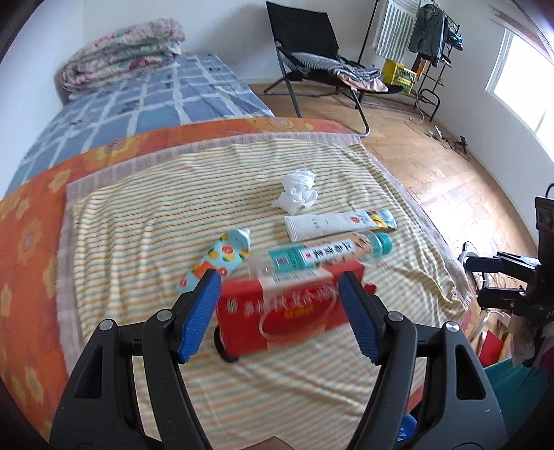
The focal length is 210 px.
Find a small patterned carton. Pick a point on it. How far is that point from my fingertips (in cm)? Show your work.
Where the fingertips would meet: at (277, 274), depth ≈ 13.1 cm
Small patterned carton: at (218, 258), depth ≈ 23.0 cm
Ahead = object depth - fingertip depth = 23.0 - 13.1 = 9.9 cm
Right of the fingertips ≈ -6.6 cm
Down from the fingertips ≈ 1.0 cm
Total distance = sqrt(ahead^2 + right^2 + down^2) = sqrt(9.9^2 + (-6.6)^2 + 1.0^2) = 11.9 cm
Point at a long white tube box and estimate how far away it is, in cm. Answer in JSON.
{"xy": [339, 225], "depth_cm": 28.2}
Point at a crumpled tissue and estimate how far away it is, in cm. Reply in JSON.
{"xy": [298, 189], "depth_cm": 29.5}
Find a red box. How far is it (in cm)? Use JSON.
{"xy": [287, 312], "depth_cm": 16.7}
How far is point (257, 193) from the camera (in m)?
0.31
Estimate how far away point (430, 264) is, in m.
0.29
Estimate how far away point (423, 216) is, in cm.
37.7
